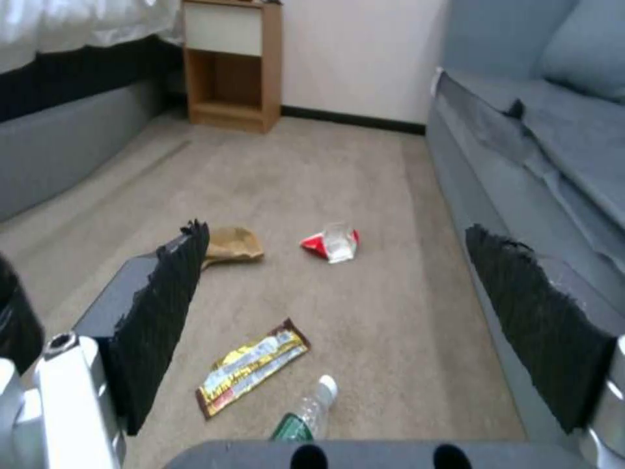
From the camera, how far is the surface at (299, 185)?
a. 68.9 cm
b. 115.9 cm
b. 115.9 cm
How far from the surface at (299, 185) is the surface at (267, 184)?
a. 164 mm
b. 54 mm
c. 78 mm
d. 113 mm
d. 113 mm
